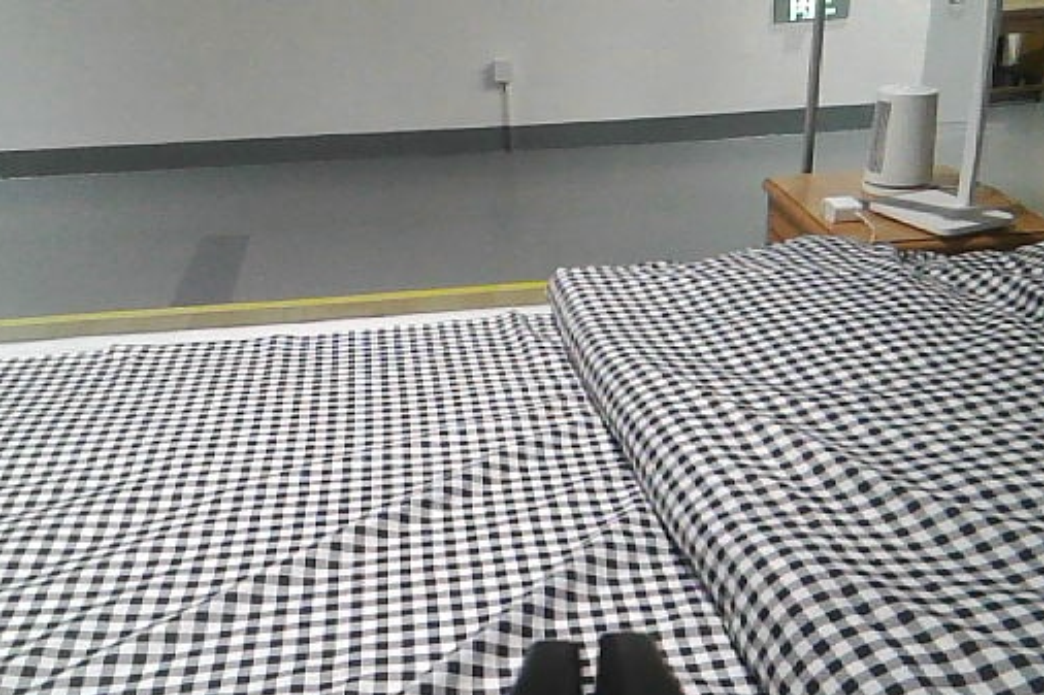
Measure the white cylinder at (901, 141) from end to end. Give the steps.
Physical size ≈ 18.5 cm
Edge pixels: (898, 189), (905, 86)
Apparent size = √((905 − 898)² + (189 − 86)²) = 103 px
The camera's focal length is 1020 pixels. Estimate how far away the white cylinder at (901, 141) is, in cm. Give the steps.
Depth = focal length × physical size ÷ apparent size = 1020 × 18.5 ÷ 103 = 183.2 cm
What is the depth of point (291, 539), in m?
0.95
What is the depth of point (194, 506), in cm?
101.5
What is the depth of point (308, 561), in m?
0.92
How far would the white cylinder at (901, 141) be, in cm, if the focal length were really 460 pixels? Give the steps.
Depth = focal length × physical size ÷ apparent size = 460 × 18.5 ÷ 103 = 82.6 cm
